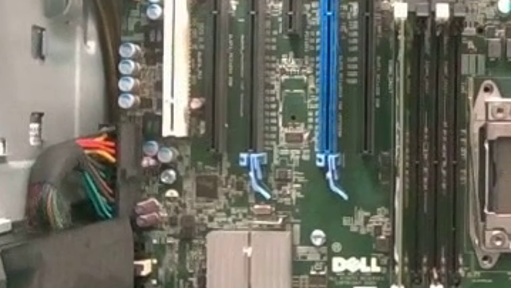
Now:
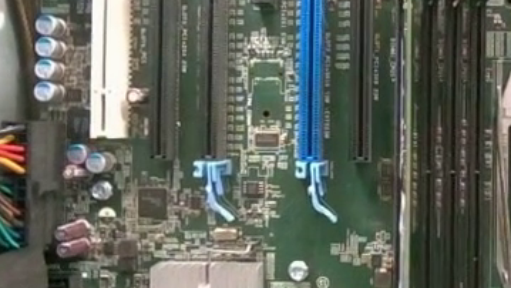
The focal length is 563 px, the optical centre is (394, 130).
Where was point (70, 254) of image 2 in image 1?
[146, 224]
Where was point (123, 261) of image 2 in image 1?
[184, 230]
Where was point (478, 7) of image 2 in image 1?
[455, 37]
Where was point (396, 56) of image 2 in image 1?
[393, 73]
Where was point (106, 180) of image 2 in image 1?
[171, 168]
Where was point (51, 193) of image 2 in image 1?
[132, 178]
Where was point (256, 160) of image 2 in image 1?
[286, 153]
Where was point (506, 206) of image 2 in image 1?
[476, 188]
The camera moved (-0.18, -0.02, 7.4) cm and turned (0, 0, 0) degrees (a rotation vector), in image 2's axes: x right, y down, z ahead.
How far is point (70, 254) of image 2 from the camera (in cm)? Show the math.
Same point in image 1: (146, 224)
Lens distortion: small
With the camera's turn undone = (146, 224) rotated by (0, 0, 0) degrees = (146, 224)
Parallax in x = 146 - 70 = 76 px
Pixels from centre = 146 - 394 = -248 px
Depth = (focal length * move right - pixels from centre * move ahead) / parallax = (563 * (-0.18) - (-248) * 7.4) / 76 = (-101.34 - (-1835.2)) / 76 = 1733.86 / 76 = 22.8 cm
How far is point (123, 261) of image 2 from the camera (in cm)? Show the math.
Same point in image 1: (184, 230)
Lens distortion: small
With the camera's turn undone = (184, 230) rotated by (0, 0, 0) degrees = (184, 230)
Parallax in x = 184 - 123 = 61 px
Pixels from centre = 184 - 394 = -210 px
Depth = (focal length * move right - pixels from centre * move ahead) / parallax = (563 * (-0.18) - (-210) * 7.4) / 61 = (-101.34 - (-1554)) / 61 = 1452.66 / 61 = 23.8 cm
